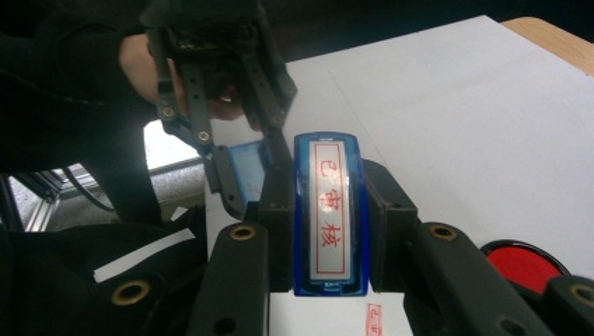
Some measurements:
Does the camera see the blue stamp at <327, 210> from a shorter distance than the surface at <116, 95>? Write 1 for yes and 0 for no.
1
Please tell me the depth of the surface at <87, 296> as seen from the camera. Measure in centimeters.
Looks like 28 cm.
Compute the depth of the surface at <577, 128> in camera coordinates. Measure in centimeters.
The depth is 33 cm.
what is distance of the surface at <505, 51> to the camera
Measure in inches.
The camera is 17 in from the surface at <505, 51>.
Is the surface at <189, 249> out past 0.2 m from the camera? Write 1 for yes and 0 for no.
1
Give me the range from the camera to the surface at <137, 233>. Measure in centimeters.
Approximately 35 cm.
